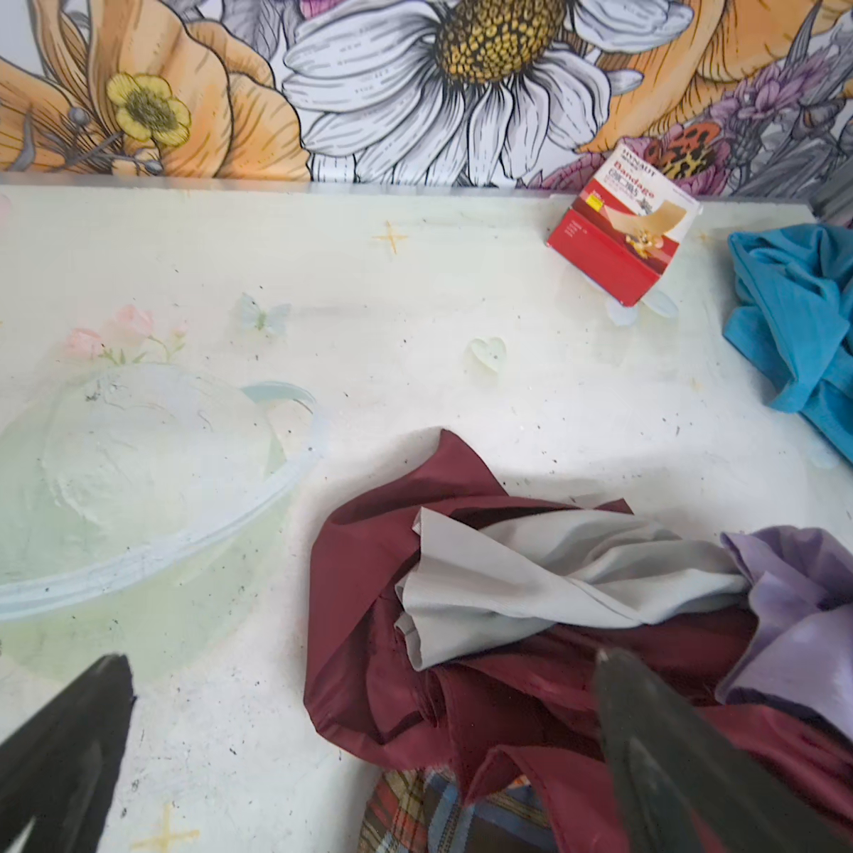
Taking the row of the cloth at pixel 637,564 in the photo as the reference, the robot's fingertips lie below it.
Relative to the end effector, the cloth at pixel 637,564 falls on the right.
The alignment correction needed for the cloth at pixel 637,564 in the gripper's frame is 16.4cm right and 11.6cm down.
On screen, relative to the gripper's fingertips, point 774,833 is lower.
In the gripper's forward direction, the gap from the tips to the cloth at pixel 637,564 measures 15.4cm.
